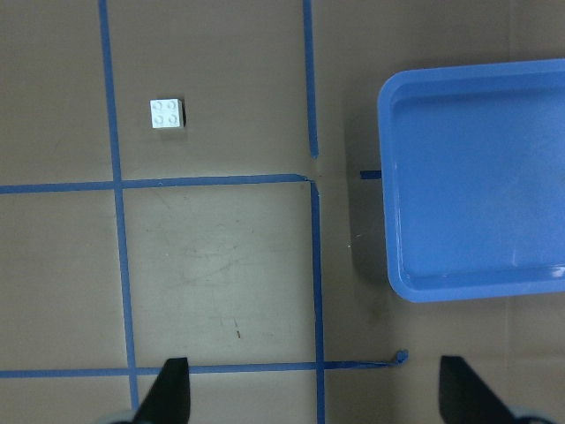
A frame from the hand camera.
Where does the blue tray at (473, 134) sit laterally compared with the fingertips in meters? Roughly is fine. Leave out the unit. Use signs: + is right.
=> 0.21
How much do I need to move up or down, in my own frame, to center the gripper on the blue tray in meters? Roughly is fine. Leave out the unit. Positive means down.
=> -0.11
gripper pushed 0.2m where it points... still short of the blue tray? Return a boolean.
=> true
